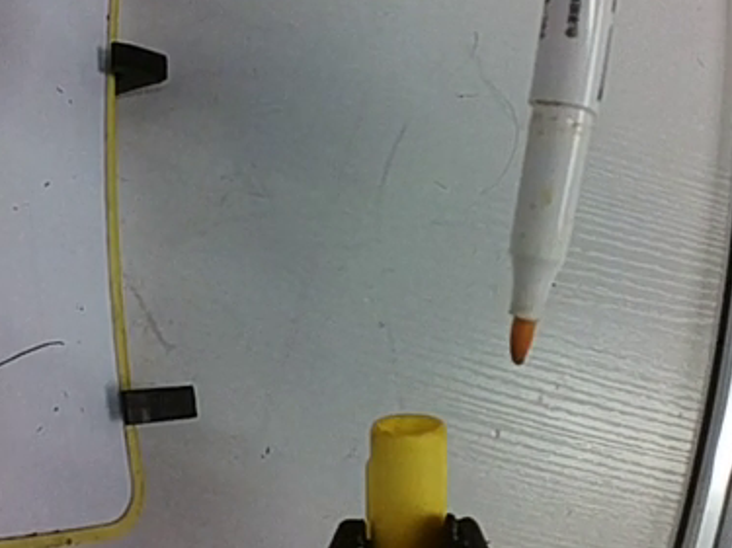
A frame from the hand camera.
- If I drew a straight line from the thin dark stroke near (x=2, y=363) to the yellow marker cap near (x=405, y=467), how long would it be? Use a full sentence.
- The distance from the thin dark stroke near (x=2, y=363) to the yellow marker cap near (x=405, y=467) is 17.0 cm.
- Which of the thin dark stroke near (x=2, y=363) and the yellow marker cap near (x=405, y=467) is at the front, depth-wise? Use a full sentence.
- Looking at the thin dark stroke near (x=2, y=363) and the yellow marker cap near (x=405, y=467), what sits nearer the lens is the yellow marker cap.
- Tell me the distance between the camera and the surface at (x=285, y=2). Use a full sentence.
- In camera coordinates, the surface at (x=285, y=2) has a depth of 32.1 cm.
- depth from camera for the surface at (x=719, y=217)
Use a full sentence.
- The surface at (x=719, y=217) lies at roughly 29.5 cm from the camera.
